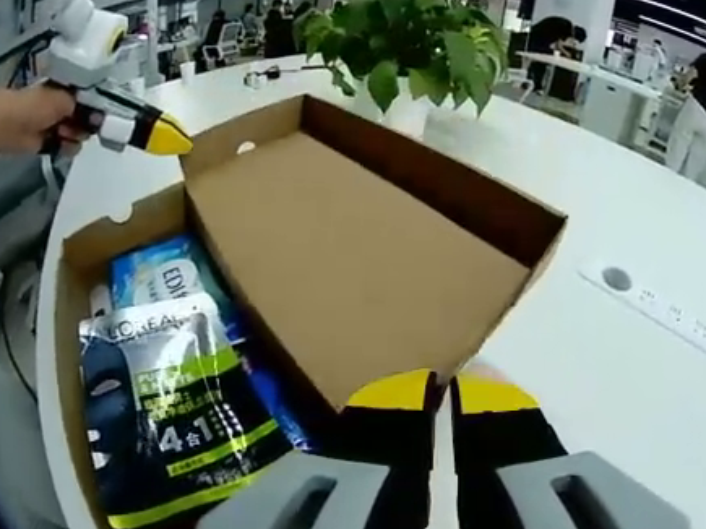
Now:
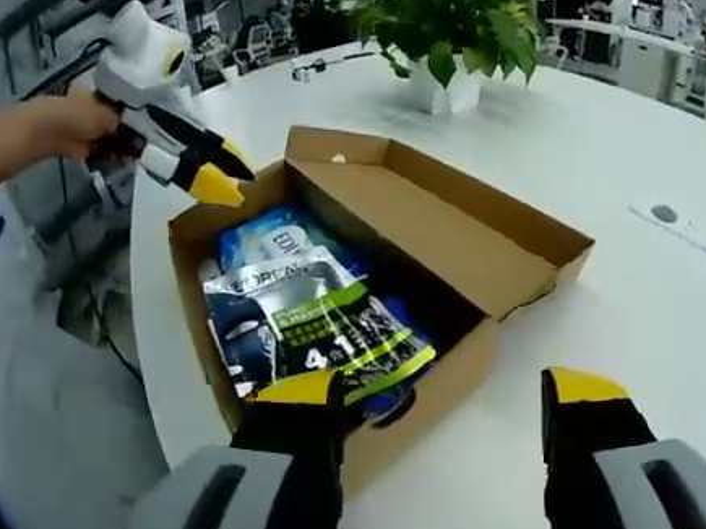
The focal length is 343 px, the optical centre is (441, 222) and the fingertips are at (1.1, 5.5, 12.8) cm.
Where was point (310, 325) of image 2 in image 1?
[172, 396]
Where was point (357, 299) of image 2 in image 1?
[227, 370]
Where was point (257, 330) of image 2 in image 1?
[119, 392]
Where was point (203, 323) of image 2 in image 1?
[75, 369]
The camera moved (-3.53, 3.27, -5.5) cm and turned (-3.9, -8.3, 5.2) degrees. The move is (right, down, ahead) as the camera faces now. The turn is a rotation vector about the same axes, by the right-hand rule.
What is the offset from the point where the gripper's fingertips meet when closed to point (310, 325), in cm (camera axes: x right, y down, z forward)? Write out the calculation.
In image 1: (172, 396)
Lens distortion: too large to triangulate
Depth ≈ 21.3 cm
Right of the camera ≈ -8.9 cm
Down from the camera ≈ 7.0 cm
Offset = (right, down, depth) - fingertips = (-8.9, 7.0, 21.3) - (1.1, 5.5, 12.8) = (-10.0, 1.5, 8.5) cm
Between the fingers? no
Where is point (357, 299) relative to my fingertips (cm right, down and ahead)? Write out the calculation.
In image 1: (227, 370)
Lens distortion: too large to triangulate
Depth ≈ 24.1 cm
Right of the camera ≈ -6.1 cm
Down from the camera ≈ 5.6 cm
Offset = (right, down, depth) - fingertips = (-6.1, 5.6, 24.1) - (1.1, 5.5, 12.8) = (-7.2, 0.1, 11.3) cm
Between the fingers? no
